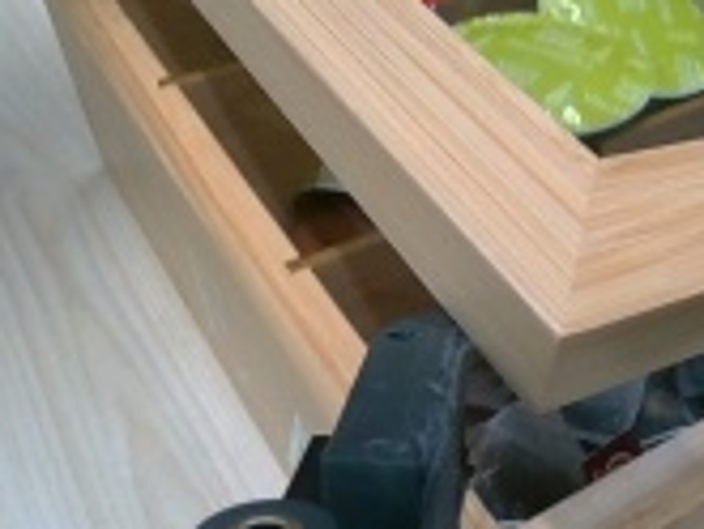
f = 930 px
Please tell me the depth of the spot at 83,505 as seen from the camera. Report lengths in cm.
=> ~23.4 centimeters.
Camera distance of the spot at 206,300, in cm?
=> ~23.4 centimeters.
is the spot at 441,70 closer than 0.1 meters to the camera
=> Nope.
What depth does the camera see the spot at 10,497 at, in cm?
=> ~23.8 centimeters.
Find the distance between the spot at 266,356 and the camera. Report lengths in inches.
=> ~7.3 inches.
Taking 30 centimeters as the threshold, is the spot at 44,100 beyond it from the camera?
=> Yep.
